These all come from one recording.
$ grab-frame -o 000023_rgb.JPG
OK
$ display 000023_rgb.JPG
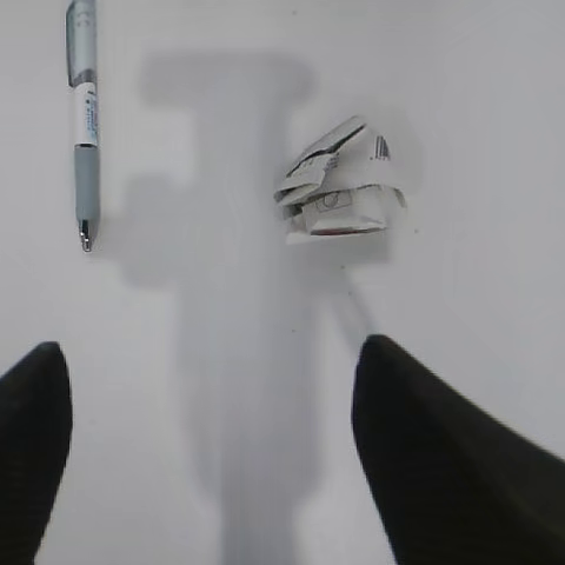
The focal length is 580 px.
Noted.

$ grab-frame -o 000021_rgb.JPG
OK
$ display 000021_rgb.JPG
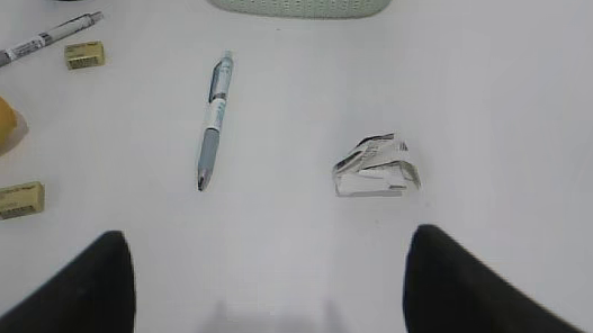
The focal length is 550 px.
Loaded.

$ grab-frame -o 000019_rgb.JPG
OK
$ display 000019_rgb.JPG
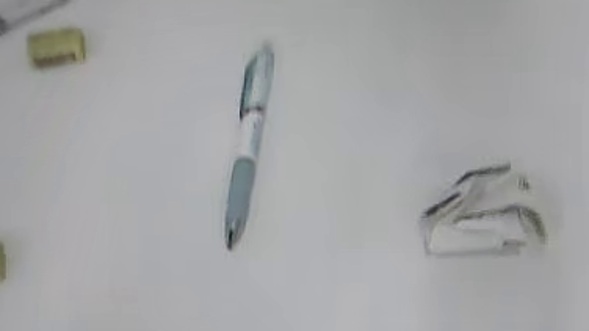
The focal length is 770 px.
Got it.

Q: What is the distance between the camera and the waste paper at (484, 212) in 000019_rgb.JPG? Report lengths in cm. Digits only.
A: 38.4
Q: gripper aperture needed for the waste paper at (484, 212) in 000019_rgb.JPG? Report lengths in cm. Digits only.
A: 5.7
